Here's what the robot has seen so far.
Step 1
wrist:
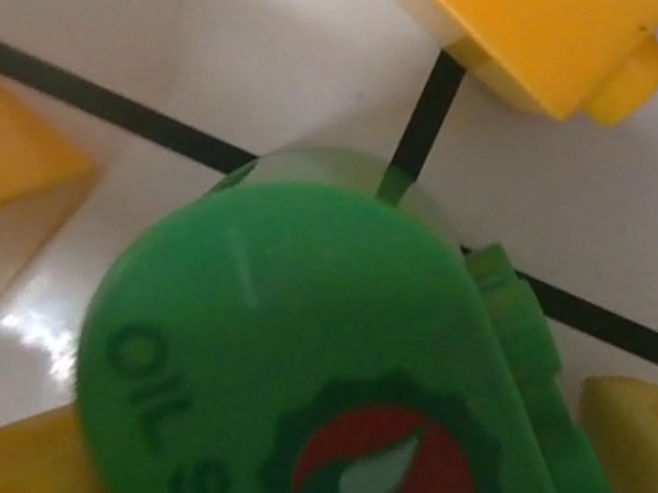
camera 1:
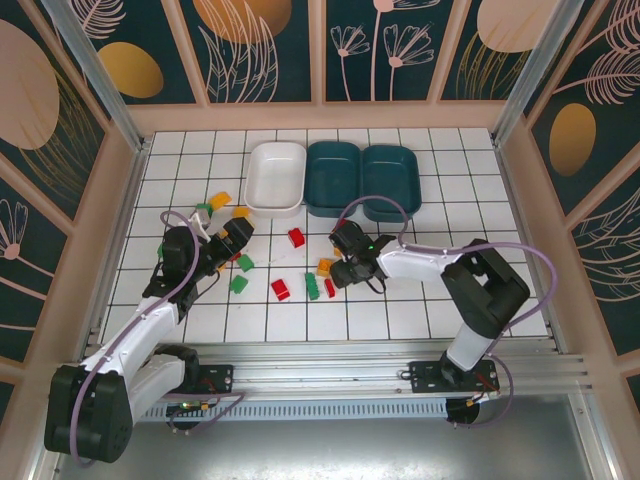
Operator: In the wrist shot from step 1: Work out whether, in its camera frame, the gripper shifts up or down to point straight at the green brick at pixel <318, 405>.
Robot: up
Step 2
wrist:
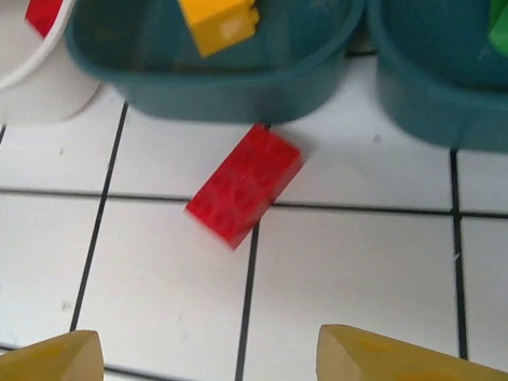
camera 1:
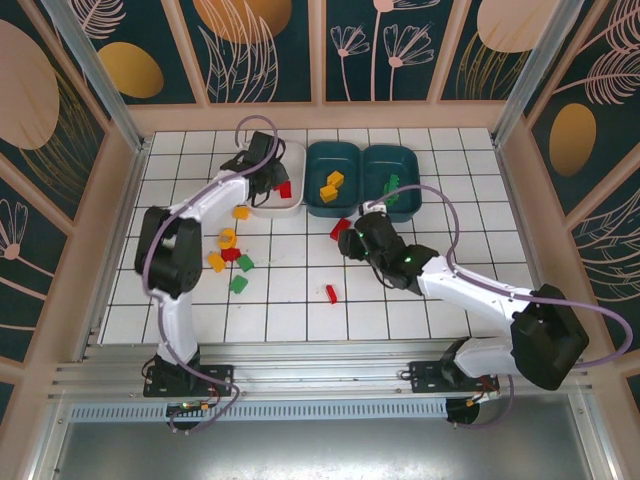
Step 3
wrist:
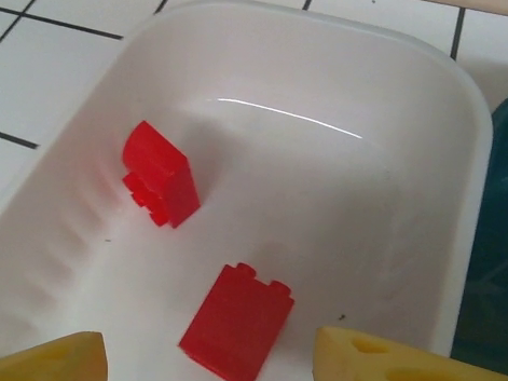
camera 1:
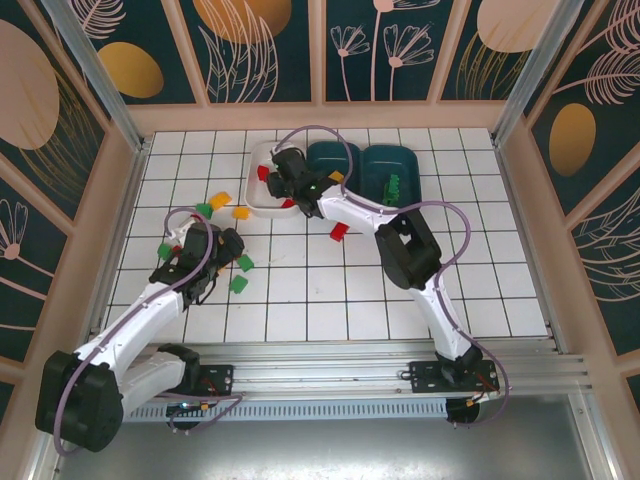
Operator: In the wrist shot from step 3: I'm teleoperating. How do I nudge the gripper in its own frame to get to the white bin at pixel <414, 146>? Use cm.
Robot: 10.2 right, 0.2 up, 12.6 forward
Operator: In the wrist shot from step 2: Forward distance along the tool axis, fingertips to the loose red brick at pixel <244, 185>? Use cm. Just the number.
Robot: 13.8
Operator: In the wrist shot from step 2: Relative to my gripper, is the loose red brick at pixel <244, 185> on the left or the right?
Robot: right
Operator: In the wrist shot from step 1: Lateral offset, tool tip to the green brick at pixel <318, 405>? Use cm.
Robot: 0.5 left
